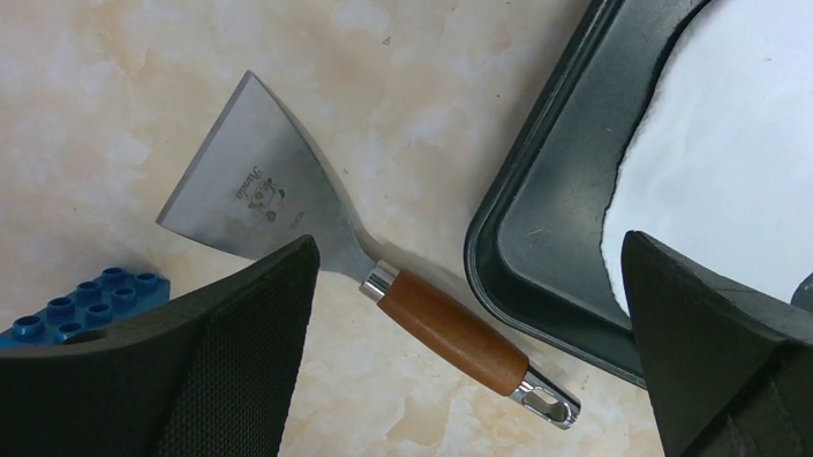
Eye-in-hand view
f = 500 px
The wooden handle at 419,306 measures 2.4 cm across.
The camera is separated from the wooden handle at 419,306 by 23.1 cm.
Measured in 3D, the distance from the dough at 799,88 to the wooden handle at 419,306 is 19.8 cm.
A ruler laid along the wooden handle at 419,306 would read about 7.6 cm.
